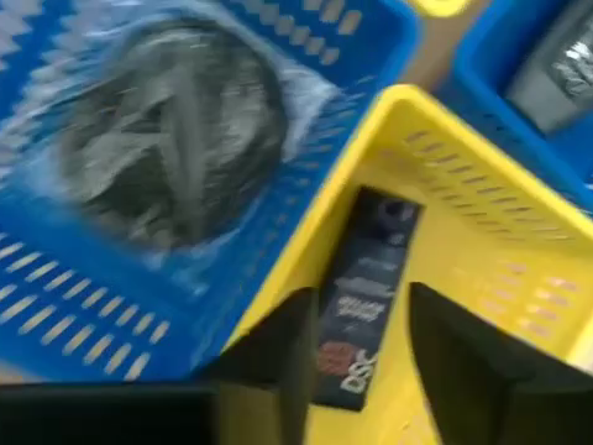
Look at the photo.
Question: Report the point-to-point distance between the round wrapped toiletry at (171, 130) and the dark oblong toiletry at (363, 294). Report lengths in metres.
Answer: approx. 0.104 meters

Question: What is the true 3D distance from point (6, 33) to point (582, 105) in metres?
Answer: approx. 0.233 meters

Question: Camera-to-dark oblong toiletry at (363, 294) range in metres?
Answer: approx. 0.164 meters

